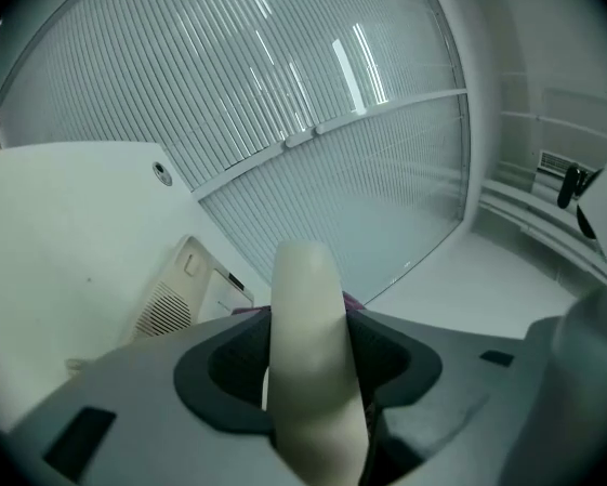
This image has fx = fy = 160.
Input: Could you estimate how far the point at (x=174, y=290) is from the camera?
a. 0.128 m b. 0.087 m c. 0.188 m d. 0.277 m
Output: a
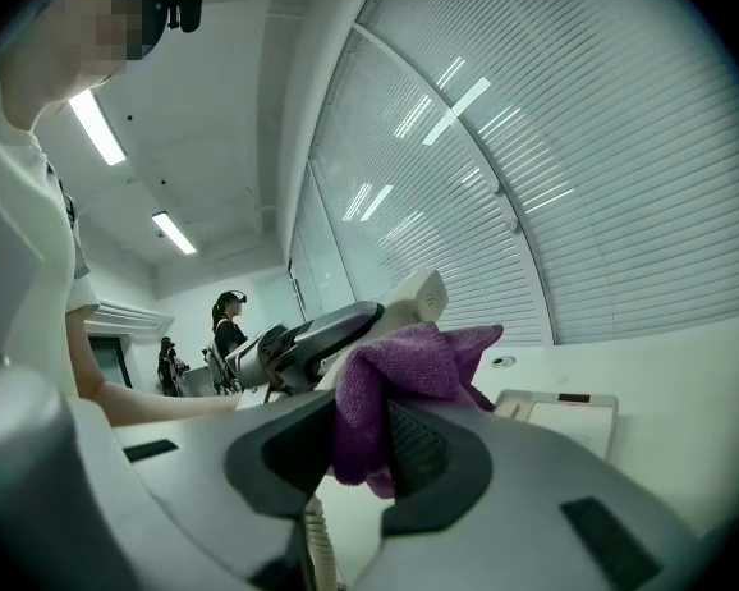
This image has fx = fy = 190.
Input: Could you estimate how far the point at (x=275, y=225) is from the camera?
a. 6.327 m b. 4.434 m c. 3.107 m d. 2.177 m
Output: b
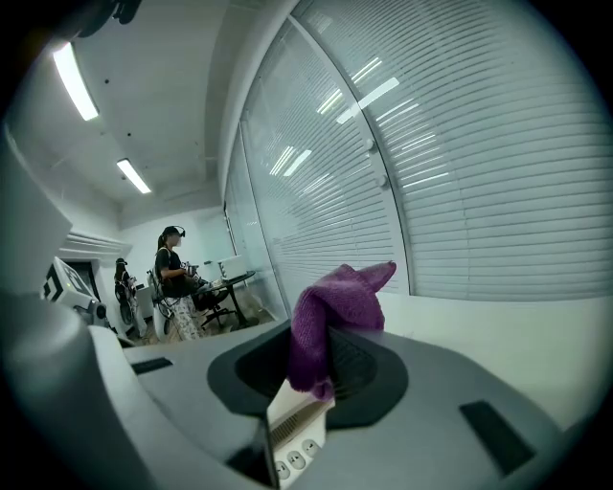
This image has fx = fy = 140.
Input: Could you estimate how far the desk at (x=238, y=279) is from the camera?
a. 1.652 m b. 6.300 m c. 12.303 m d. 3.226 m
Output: a
